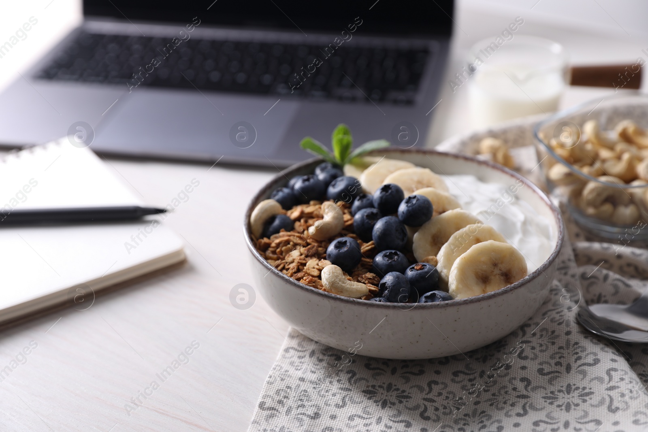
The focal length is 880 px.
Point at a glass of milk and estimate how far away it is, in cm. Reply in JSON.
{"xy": [515, 78], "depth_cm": 63.0}
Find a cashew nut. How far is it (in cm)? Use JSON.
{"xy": [342, 283], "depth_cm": 38.8}
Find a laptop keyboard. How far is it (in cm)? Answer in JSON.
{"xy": [244, 67], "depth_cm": 67.7}
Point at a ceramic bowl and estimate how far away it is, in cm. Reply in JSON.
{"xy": [414, 317], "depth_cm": 37.5}
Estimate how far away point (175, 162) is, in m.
0.582
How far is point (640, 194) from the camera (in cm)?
47.5
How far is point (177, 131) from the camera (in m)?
0.603
